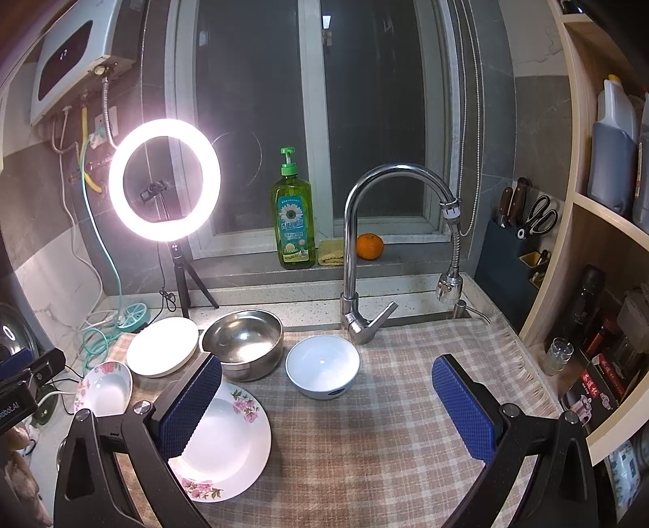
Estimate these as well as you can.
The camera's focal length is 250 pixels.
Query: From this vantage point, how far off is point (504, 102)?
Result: The depth is 40.0 centimeters.
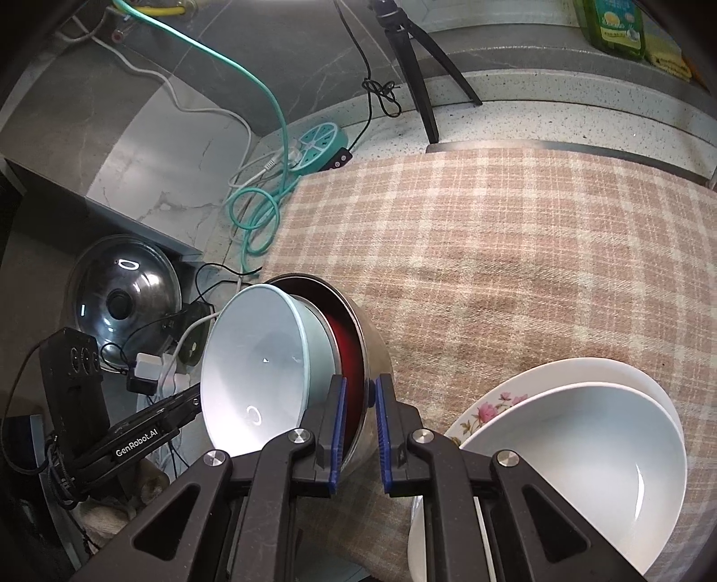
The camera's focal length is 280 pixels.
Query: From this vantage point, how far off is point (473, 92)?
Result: The depth is 26.0 centimeters.
